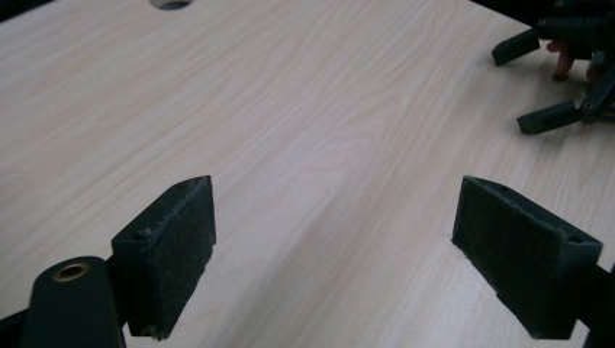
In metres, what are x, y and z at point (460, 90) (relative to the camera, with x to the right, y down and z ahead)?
(0.153, -0.084, 0.314)

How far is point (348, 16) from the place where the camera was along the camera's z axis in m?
0.364

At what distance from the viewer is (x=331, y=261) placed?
0.216 meters

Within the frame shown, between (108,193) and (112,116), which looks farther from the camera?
(112,116)

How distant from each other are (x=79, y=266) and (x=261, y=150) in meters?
0.200

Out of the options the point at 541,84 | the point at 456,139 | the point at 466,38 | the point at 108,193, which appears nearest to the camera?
the point at 108,193

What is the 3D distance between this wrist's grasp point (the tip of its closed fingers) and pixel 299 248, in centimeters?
11.5

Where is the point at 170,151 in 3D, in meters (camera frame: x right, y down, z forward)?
(-0.110, -0.018, 0.252)

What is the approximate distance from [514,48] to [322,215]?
27.2cm

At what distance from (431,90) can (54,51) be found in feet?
1.213

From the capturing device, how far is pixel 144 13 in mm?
342

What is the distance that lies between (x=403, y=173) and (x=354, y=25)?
7.75 inches

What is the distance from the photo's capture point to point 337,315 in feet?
0.652

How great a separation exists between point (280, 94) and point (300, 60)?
54mm

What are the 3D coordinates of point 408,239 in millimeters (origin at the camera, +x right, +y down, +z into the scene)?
(73, 48, 228)

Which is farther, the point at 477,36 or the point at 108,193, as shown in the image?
the point at 477,36

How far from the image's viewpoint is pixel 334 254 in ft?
0.718

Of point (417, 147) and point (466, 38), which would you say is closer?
point (417, 147)

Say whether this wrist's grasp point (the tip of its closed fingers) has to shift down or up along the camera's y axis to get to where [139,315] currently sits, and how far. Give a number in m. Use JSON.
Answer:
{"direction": "down", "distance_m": 0.022}

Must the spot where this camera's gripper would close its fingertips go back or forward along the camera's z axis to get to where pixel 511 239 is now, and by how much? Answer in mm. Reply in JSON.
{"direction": "back", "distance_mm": 37}

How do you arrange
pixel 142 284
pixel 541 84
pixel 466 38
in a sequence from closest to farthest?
1. pixel 142 284
2. pixel 541 84
3. pixel 466 38

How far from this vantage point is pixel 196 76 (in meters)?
0.298

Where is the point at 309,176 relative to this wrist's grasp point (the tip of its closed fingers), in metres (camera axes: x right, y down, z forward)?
(-0.008, -0.006, 0.136)

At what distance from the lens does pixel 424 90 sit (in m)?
0.310

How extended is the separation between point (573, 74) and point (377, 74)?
0.718 feet

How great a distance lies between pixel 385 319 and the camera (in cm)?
19.9

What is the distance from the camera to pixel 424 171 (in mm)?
260
